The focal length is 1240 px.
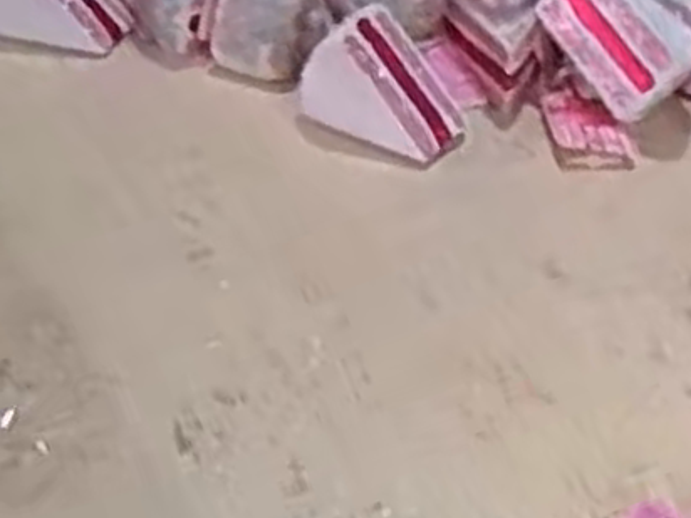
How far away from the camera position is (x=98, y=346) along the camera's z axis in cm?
57.1

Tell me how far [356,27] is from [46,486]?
32.5 centimetres

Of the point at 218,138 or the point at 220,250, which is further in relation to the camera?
the point at 218,138

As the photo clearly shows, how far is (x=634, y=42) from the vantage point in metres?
0.729

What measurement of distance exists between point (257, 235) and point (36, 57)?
0.252 m

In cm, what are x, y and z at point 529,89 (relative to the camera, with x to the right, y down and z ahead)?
(11.3, -10.4, 75.9)

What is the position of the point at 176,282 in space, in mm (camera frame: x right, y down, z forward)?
(-83, 11, 609)

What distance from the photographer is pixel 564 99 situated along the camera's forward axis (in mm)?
761

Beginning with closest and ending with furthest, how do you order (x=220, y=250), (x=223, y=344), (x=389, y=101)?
(x=223, y=344)
(x=220, y=250)
(x=389, y=101)

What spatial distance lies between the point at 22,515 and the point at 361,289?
20.2cm

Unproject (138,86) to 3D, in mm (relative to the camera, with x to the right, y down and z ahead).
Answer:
(-130, -108, 773)

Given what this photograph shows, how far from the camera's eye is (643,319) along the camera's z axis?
607 mm

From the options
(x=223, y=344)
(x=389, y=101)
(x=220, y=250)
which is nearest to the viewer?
(x=223, y=344)

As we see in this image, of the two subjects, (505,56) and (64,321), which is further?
(505,56)

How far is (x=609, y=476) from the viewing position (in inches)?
20.37

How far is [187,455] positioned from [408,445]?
9.3cm

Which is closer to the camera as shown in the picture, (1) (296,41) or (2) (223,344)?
(2) (223,344)

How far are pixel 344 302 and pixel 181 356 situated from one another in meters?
0.088

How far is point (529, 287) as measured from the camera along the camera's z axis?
621mm

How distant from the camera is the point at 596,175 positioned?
27.86 inches

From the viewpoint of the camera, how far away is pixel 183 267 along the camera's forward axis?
620 mm

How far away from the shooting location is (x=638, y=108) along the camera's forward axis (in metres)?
0.727

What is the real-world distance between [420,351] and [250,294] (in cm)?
8.9
